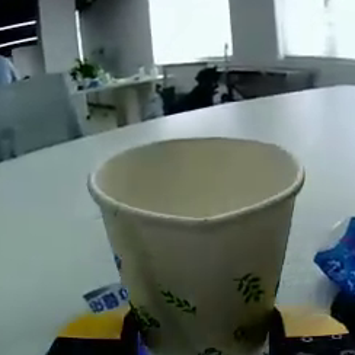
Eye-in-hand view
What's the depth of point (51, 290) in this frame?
Estimated at 31.2 centimeters.
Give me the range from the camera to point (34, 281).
It's about 32.7 centimeters away.
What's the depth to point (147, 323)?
Roughly 9.1 centimeters.
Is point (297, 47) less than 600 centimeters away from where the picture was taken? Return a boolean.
True
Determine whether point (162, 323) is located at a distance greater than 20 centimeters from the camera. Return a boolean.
False
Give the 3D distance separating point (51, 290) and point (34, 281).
Roughly 3.3 centimeters in a straight line.
